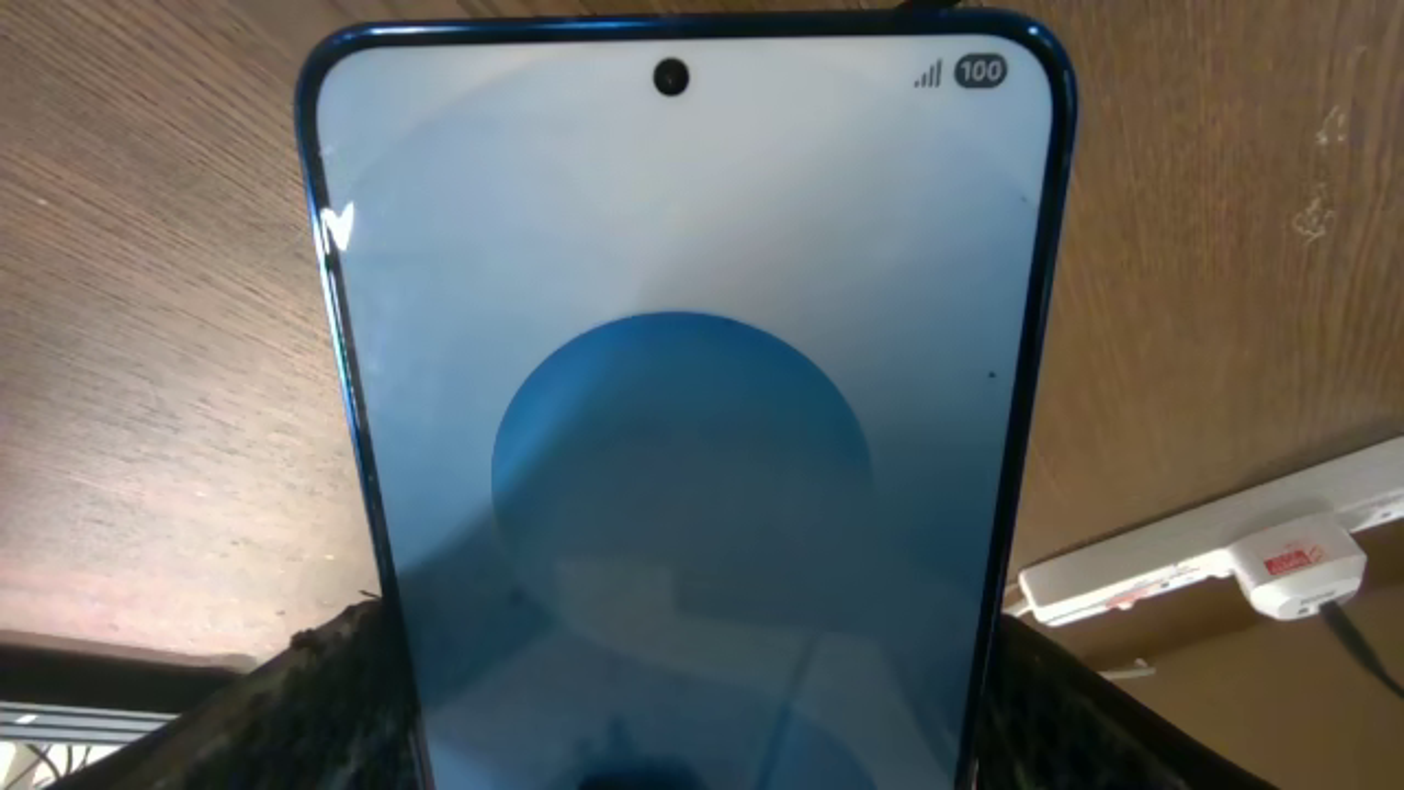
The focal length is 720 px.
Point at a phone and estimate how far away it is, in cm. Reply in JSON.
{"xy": [685, 227], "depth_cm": 7.2}
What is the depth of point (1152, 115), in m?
0.170
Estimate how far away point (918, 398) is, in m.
0.077
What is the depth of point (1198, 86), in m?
0.166
